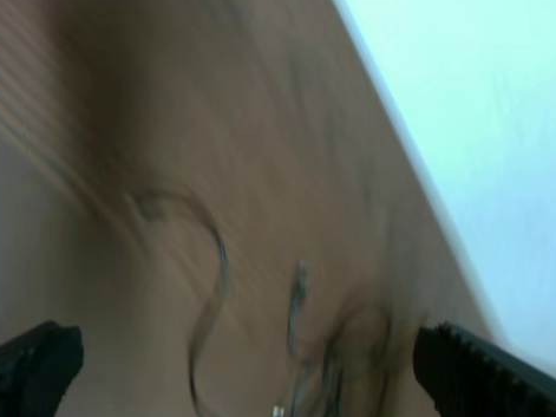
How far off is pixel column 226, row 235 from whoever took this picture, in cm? 39.6 centimeters
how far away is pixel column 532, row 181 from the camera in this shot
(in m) 0.505 meters
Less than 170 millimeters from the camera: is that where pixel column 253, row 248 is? no
